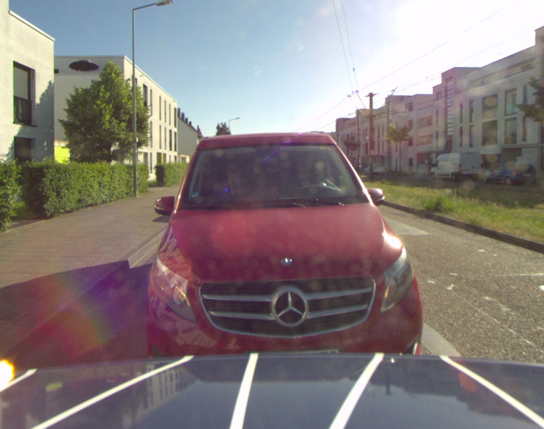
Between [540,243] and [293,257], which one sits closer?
[293,257]

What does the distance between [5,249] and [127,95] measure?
1133 centimetres

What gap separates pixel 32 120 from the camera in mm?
14342

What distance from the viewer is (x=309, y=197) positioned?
4120 mm

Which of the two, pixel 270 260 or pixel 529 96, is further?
pixel 529 96

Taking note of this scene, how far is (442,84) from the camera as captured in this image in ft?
165

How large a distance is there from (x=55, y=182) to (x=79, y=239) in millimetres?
2939

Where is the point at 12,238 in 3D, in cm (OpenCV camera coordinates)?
(-556, 48, 776)

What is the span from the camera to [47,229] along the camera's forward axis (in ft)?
28.6

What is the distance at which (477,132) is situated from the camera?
136 feet

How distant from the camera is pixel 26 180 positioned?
29.7 ft

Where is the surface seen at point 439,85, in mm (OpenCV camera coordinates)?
(23273, -18175, 51178)

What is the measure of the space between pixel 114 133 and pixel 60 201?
663 centimetres

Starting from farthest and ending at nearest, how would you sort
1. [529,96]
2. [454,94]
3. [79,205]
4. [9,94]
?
1. [454,94]
2. [529,96]
3. [9,94]
4. [79,205]

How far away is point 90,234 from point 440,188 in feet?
65.9

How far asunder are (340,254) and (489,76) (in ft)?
160

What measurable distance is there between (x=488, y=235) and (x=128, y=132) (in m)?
15.3

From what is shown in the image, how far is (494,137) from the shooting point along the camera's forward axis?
3887 centimetres

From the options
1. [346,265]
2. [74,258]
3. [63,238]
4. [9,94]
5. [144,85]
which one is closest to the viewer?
[346,265]

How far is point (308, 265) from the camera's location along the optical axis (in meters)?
2.39

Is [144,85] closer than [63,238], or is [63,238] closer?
[63,238]

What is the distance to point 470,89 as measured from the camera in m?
41.8

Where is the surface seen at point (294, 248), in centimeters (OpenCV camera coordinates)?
(14, 22, 255)
